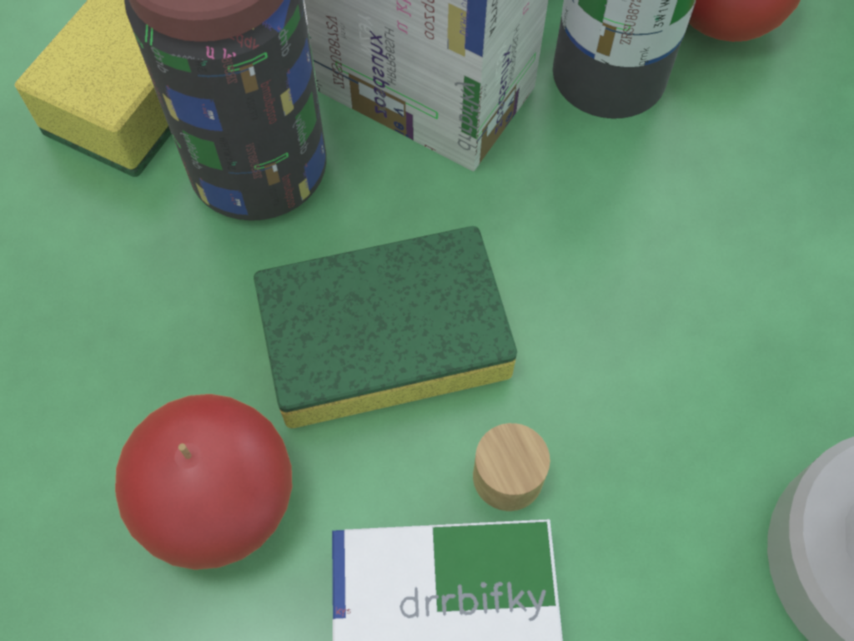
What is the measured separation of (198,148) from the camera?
0.425m

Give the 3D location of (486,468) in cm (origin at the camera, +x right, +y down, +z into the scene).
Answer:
(2.4, 6.0, 40.0)

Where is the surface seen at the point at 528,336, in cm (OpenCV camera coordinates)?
(4.6, 0.7, 45.3)

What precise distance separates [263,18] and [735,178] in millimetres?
249

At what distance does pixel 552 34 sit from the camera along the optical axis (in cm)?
53.0

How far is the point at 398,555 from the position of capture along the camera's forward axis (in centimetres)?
38.2

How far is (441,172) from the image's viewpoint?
0.491 metres

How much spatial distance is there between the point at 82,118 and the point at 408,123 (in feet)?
0.502

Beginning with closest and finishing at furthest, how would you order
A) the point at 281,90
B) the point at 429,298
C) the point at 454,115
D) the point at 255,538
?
the point at 255,538, the point at 281,90, the point at 429,298, the point at 454,115

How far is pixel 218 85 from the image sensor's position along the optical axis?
0.383 m

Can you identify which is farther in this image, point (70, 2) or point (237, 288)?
point (70, 2)

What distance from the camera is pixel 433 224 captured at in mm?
478

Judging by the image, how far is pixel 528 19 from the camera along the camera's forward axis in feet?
1.460

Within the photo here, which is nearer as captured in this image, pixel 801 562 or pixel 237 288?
pixel 801 562

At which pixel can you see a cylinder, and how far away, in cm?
(510, 466), 40.0 cm

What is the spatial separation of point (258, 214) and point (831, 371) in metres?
0.272

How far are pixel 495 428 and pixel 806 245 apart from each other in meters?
0.185

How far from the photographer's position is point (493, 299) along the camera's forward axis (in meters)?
0.431
